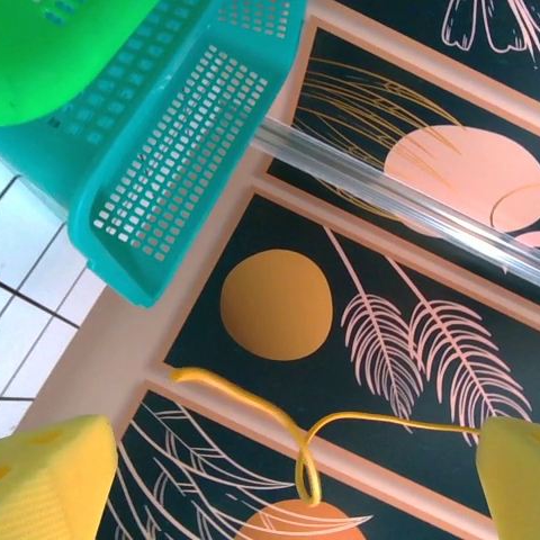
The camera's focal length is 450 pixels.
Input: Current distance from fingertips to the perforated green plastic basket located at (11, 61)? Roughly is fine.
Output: Roughly 6 in
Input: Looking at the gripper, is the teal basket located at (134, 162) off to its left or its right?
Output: Left
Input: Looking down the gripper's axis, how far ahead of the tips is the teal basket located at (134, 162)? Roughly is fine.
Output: Roughly 16 in
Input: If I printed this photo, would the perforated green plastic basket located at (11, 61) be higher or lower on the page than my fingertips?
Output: Higher
